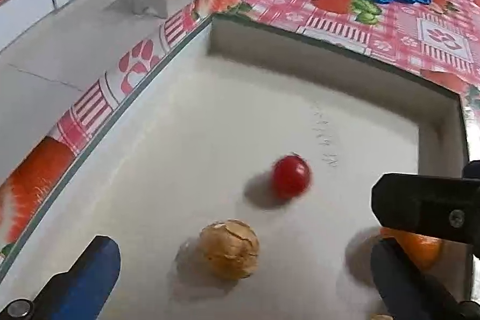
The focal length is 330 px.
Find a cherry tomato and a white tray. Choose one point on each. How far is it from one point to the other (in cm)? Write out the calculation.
Cherry tomato: at (290, 176), depth ~ 17.4 cm
White tray: at (245, 96), depth ~ 24.1 cm
Offset in the image plane ~ 5.8 cm
Depth offset = 24.1 - 17.4 = 6.7 cm
Distance = sqrt(offset in the image plane**2 + depth offset**2) = sqrt(5.8**2 + 6.7**2) = 8.9 cm
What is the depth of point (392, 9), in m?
0.371
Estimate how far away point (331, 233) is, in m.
0.177
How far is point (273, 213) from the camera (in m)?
0.183
